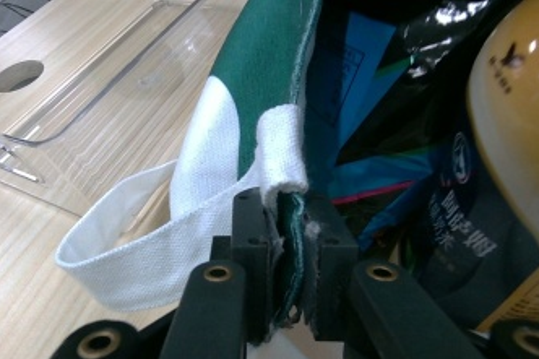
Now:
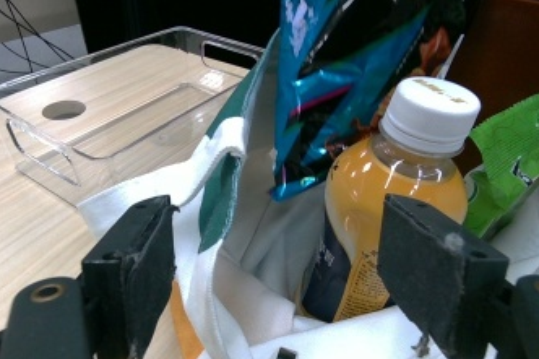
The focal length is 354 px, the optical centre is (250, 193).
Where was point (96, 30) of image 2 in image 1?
out of view
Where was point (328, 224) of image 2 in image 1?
[488, 188]
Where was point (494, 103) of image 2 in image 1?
out of view
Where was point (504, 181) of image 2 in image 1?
out of view
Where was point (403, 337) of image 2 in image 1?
out of view
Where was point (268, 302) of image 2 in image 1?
hidden
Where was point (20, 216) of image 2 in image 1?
out of view
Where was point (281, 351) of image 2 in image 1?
out of view
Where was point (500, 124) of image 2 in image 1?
out of view
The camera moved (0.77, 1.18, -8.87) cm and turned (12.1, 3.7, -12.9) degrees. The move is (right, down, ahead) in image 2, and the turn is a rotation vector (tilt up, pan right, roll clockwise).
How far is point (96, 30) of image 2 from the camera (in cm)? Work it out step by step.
In image 1: out of view, so can't triangulate
Estimated depth ≈ 131.2 cm
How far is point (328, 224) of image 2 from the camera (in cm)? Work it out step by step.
In image 1: (488, 188)
Lens distortion: small
Without the rotation = (488, 188) rotated by (-12.1, -3.7, 12.9) degrees = (451, 313)
Shift in x = 451 - 328 = 123 px
Pixels from centre = 451 - 250 = 201 px
Depth = (focal length * move right - pixels from centre * move ahead) / shift = (354 * 0.77 - 201 * (-8.87)) / 123 = (272.58 - (-1782.87)) / 123 = 2055.45 / 123 = 16.7 cm
